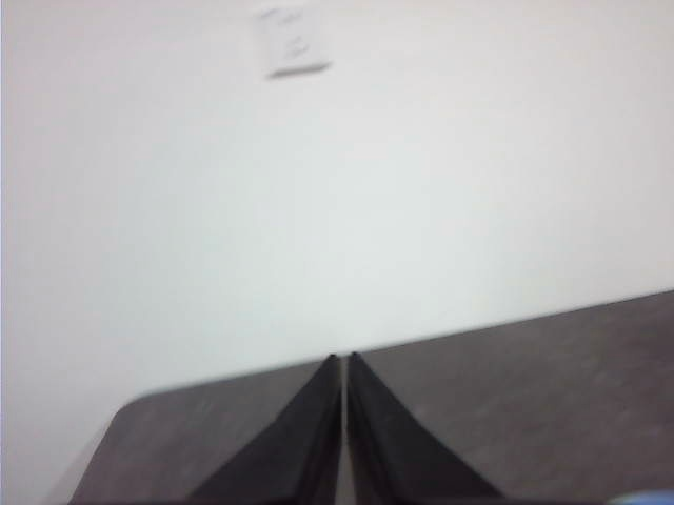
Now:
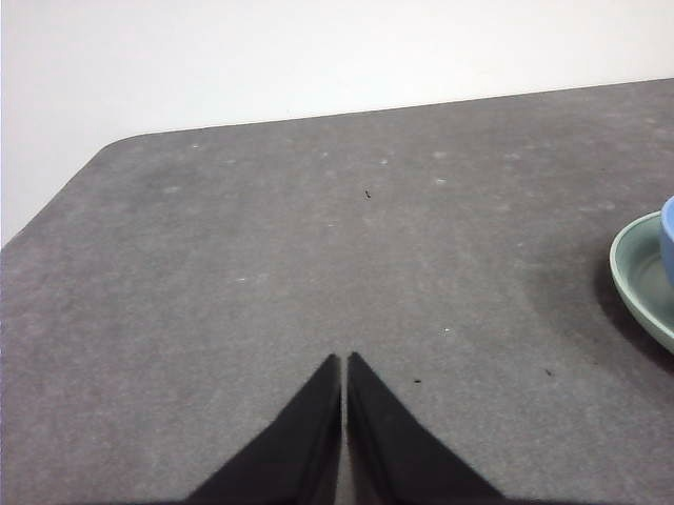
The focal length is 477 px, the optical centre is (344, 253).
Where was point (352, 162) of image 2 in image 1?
hidden
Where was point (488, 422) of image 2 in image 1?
out of view
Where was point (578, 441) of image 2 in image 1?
out of view
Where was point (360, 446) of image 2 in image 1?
on the gripper
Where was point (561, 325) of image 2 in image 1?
out of view
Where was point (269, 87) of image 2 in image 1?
[258, 347]
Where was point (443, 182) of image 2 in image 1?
hidden
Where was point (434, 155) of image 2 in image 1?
hidden
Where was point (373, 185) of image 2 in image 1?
hidden
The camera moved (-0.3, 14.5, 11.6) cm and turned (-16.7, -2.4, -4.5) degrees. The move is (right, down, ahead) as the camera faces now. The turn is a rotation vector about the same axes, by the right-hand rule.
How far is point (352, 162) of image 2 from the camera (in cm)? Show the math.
Match in image 1: hidden, so can't triangulate
Estimated depth ≈ 54.7 cm
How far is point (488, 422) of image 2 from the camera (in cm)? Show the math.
Match in image 1: out of view, so can't triangulate
Estimated depth ≈ 24.4 cm
